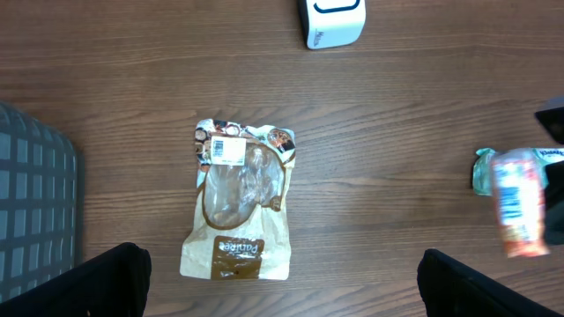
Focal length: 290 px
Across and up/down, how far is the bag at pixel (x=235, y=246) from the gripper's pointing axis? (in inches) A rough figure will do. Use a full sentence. The in-plane displacement from the gripper axis to the bag at pixel (x=235, y=246) amounts to 3 inches to the left and 8 inches down.
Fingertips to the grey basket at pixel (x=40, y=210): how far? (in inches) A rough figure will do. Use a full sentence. The gap between the jaw tips and the grey basket is about 14 inches.
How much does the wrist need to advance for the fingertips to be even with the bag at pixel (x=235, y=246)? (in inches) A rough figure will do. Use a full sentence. To be level with the bag at pixel (x=235, y=246), the gripper must still advance 9 inches.
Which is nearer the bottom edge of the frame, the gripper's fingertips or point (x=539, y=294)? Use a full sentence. Point (x=539, y=294) is nearer the bottom of the frame than the gripper's fingertips.
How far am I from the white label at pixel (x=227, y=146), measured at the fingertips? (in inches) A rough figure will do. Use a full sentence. The separation between the fingertips and the white label at pixel (x=227, y=146) measures 13 inches.
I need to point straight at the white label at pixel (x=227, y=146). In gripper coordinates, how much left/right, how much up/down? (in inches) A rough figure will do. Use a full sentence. To line the gripper up with the white label at pixel (x=227, y=146) in its own frame, it should move 3 inches to the left and 4 inches down.
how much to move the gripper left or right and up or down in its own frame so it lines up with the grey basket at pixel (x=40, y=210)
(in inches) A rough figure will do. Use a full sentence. To center the grey basket at pixel (x=40, y=210) on the tool axis, the gripper moves 11 inches to the left and 5 inches down.
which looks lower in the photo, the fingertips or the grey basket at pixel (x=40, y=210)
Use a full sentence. The fingertips are lower in the photo.
